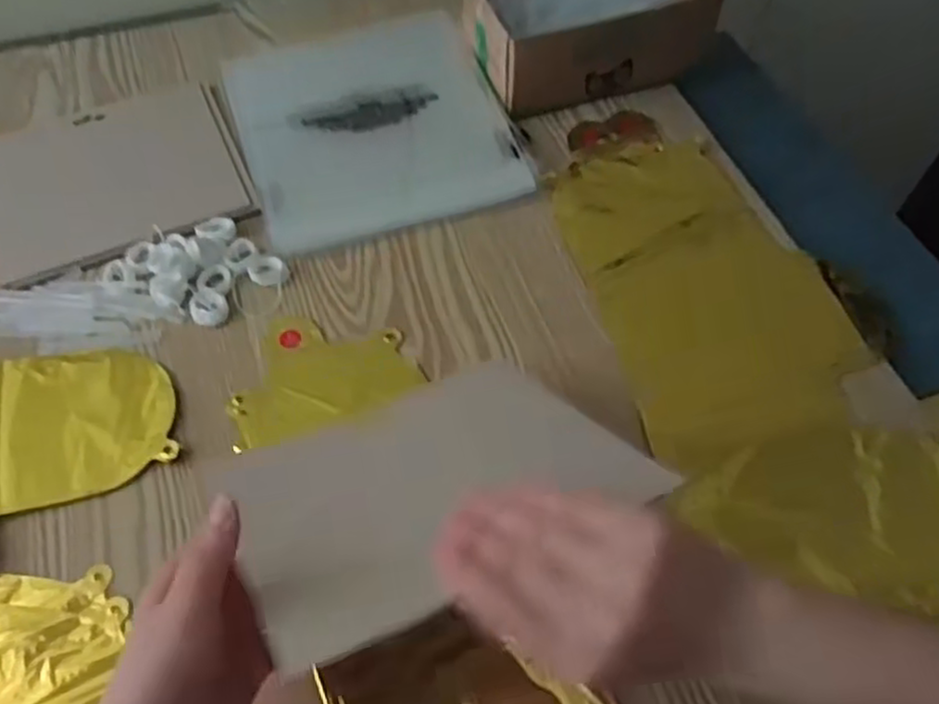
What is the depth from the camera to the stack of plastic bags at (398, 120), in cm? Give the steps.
Opposite edges: (245, 165), (497, 98)
Actual span across the view ~ 21.5 cm
Span in pixels = sqrt((497 - 245)**2 + (165 - 98)**2) = 261 px
Focal length ~ 730 px
Distance = focal length * actual span / span in pixels = 730 * 21.5 / 261 = 60.1 cm
